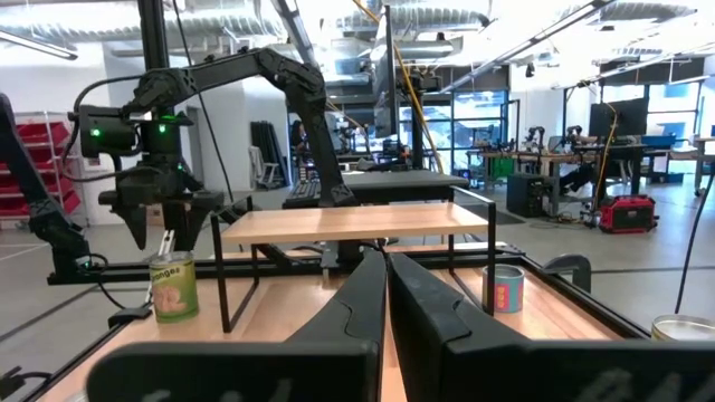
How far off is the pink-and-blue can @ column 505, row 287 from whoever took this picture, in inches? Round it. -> Estimated at 22 inches.
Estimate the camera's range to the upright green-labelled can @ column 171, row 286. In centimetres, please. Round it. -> Looks like 57 centimetres.
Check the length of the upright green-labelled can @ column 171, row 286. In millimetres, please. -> close to 109 millimetres
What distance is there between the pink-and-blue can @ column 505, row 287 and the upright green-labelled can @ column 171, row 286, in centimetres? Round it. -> 52 centimetres
